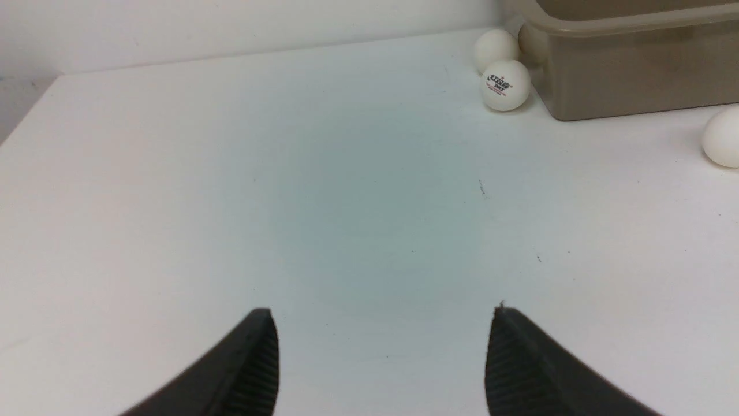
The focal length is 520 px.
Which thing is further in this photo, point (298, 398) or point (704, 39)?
point (704, 39)

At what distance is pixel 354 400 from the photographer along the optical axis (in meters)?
0.259

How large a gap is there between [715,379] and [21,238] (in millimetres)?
434

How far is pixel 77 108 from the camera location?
50.2 cm

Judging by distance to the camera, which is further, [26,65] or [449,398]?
[26,65]

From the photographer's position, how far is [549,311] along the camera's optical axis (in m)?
0.287

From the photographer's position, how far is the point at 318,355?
27.9 centimetres

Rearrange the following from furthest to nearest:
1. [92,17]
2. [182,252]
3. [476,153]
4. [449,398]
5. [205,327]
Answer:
[92,17], [476,153], [182,252], [205,327], [449,398]

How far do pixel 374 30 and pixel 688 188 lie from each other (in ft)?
1.133

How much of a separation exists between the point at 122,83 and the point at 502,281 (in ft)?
1.434

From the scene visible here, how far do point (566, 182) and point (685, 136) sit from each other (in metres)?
0.109

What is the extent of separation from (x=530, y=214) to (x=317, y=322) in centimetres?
15.7

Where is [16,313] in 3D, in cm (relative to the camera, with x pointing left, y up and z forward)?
(21.7, -6.0, 31.9)

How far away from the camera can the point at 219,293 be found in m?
0.317

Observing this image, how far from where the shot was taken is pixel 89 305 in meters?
0.319

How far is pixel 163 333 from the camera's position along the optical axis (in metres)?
0.299

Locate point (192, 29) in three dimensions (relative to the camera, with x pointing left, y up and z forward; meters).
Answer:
(0.184, 0.191, 0.540)

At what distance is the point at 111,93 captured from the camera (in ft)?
1.702

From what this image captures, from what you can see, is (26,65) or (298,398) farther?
(26,65)

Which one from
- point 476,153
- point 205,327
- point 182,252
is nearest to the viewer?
point 205,327

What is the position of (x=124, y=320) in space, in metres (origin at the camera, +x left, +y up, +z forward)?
(0.145, -0.062, 0.308)

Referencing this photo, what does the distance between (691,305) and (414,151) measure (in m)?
0.211

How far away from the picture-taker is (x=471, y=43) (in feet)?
1.755
